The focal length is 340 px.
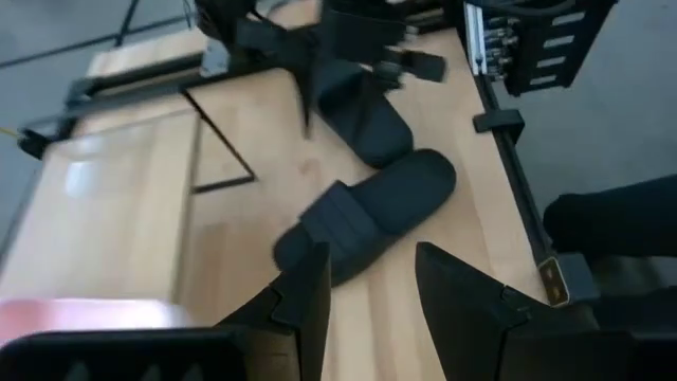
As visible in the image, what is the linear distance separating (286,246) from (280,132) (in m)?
0.197

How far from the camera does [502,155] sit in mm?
431

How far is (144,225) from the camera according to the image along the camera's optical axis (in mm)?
319

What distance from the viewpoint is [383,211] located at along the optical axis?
0.401m

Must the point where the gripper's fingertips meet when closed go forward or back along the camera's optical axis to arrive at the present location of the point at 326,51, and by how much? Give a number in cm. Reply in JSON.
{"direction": "forward", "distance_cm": 14.5}

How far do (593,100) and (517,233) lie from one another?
48.14 inches

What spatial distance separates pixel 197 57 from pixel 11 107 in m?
2.506

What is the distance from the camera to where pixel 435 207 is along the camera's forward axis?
39.8cm

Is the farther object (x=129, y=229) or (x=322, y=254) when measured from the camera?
(x=129, y=229)

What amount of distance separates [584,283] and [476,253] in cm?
10.4

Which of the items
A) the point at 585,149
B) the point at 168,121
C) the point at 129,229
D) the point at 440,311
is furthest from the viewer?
the point at 585,149

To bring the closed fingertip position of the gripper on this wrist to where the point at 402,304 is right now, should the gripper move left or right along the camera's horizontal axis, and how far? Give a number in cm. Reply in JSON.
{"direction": "right", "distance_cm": 5.7}

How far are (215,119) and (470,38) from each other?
16.24 inches

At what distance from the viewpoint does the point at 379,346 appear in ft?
1.179

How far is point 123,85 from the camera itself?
2.159 ft

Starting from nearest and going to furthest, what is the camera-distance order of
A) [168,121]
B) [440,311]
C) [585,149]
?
[440,311] < [168,121] < [585,149]

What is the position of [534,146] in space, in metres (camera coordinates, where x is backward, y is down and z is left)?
(-1.234, -0.172, -0.702)

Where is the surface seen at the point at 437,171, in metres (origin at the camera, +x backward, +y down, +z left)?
(-0.409, -0.026, -0.115)

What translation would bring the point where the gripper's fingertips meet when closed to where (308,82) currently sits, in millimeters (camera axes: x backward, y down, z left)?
(-209, -123, 41)

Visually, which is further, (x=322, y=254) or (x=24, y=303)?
(x=24, y=303)

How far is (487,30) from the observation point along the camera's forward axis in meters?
0.487

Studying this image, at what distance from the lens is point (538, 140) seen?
4.075 ft

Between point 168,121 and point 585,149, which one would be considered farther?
point 585,149

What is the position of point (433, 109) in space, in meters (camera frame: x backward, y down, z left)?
(-0.488, -0.121, -0.131)

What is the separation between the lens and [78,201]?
0.364 metres

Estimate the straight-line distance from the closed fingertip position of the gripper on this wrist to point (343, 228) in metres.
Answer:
0.260

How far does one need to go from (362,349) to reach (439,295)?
30.9 centimetres
